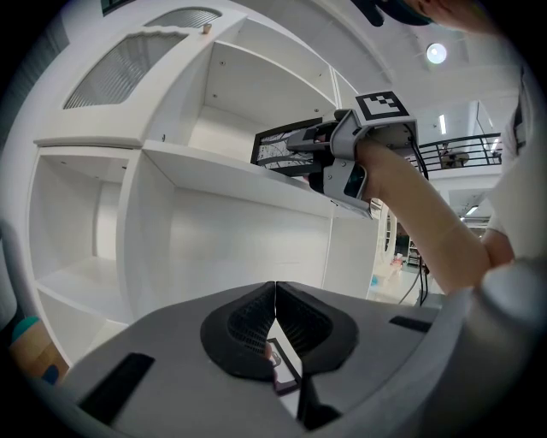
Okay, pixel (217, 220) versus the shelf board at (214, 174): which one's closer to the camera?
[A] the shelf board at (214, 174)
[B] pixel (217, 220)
[A] the shelf board at (214, 174)
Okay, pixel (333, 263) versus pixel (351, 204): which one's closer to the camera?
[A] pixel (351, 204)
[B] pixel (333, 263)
[A] pixel (351, 204)
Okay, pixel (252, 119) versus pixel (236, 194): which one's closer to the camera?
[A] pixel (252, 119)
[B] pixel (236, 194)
[B] pixel (236, 194)
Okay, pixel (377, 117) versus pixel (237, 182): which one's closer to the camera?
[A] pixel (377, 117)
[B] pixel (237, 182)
[A] pixel (377, 117)
